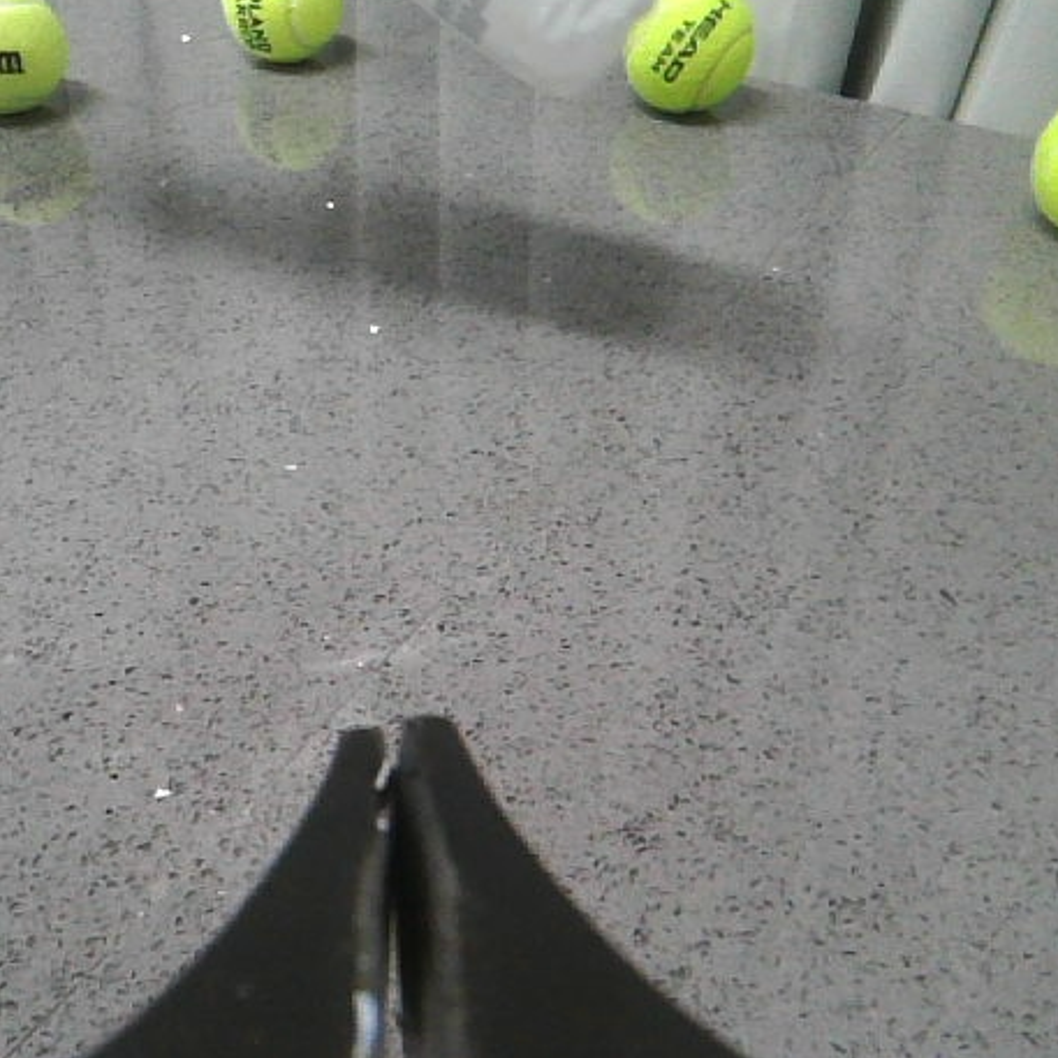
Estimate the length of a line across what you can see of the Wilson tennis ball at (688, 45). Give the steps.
Real span ≈ 6.3 cm
Edges: (626, 45), (753, 45)
Span in the image = 753 - 626 = 127 px
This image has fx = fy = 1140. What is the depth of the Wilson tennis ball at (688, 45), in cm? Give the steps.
Distance from the camera = focal length × real span / span in the image = 1140 × 6.3 / 127 = 56.6 cm
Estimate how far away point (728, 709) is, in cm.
31.3
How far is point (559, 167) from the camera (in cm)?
56.7
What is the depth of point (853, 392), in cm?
42.5
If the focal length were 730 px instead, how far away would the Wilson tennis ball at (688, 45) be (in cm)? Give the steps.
Distance from the camera = focal length × real span / span in the image = 730 × 6.3 / 127 = 36.2 cm
